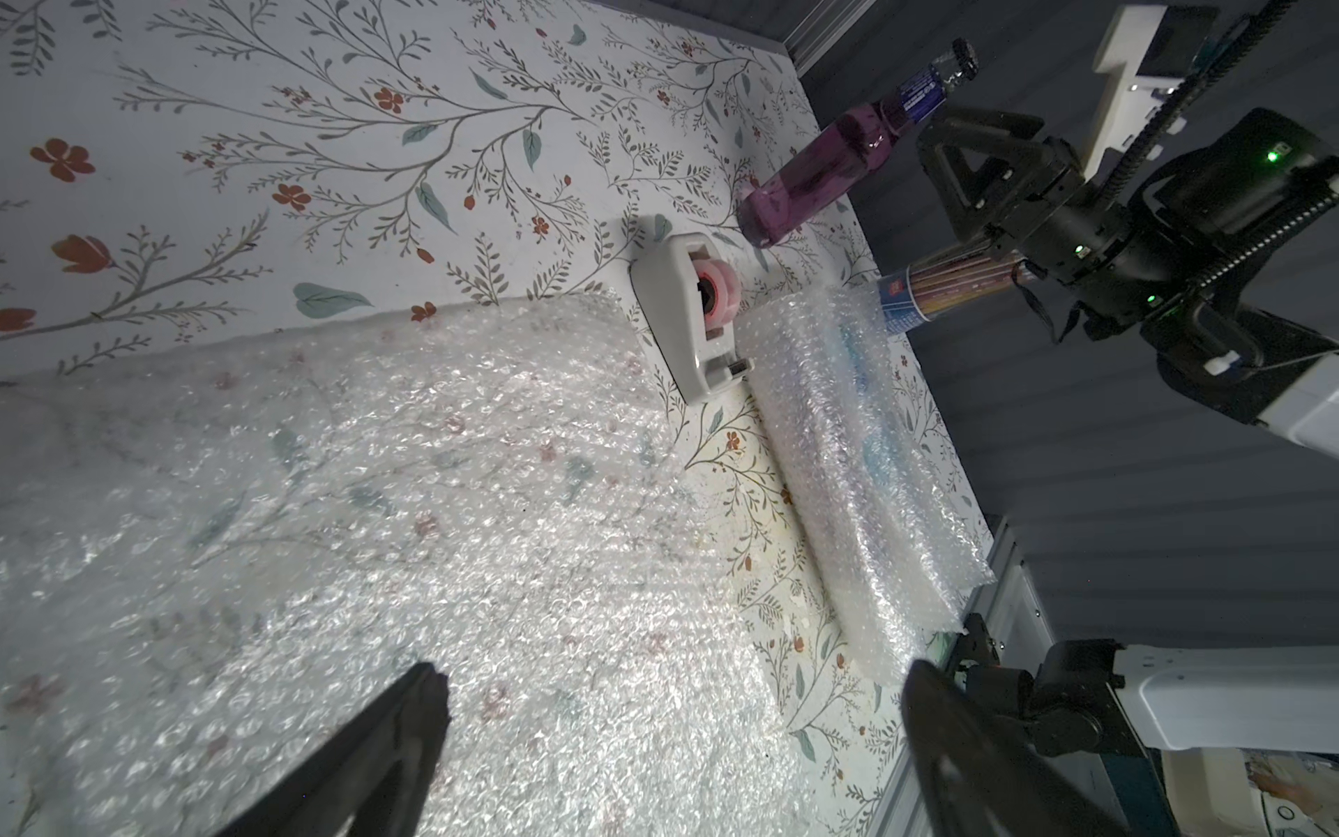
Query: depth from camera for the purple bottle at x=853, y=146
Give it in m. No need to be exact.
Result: 0.39
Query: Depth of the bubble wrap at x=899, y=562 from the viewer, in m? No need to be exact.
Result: 0.39
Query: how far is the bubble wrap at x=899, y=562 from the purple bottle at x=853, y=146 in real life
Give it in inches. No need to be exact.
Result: 13
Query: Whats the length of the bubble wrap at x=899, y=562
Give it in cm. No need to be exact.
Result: 29
